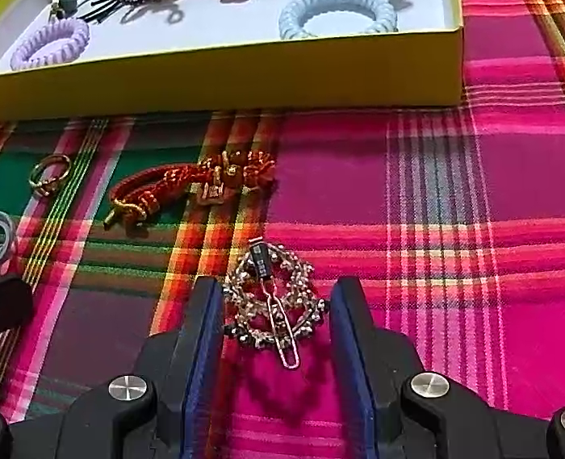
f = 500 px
- the silver rhinestone hair clip at (277, 305) distance from lens: 13 centimetres
- depth reading for the yellow-green tray at (196, 91): 19 centimetres
- the spot at (208, 323) camera distance: 10 centimetres
